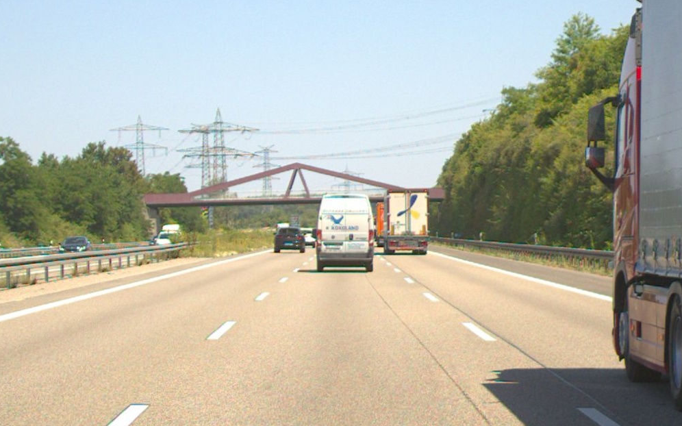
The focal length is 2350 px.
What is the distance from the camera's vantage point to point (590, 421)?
61.4ft

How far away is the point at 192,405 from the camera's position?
20.0 meters

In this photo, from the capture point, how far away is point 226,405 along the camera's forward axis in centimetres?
2001

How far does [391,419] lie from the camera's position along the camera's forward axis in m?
18.8

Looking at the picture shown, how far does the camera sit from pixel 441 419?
18.9 meters

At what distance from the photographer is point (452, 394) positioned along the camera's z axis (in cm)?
2125

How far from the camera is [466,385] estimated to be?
75.2 feet

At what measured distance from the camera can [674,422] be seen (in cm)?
1854

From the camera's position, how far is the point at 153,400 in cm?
2065
